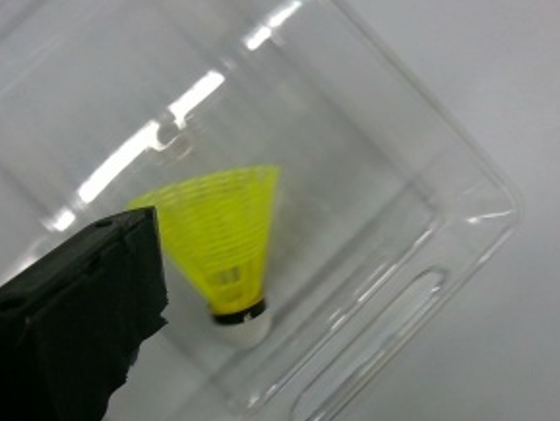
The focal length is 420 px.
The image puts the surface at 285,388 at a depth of 22.1 cm.
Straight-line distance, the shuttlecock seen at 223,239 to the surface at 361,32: 13.0 cm.
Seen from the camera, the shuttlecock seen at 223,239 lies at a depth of 18.9 cm.
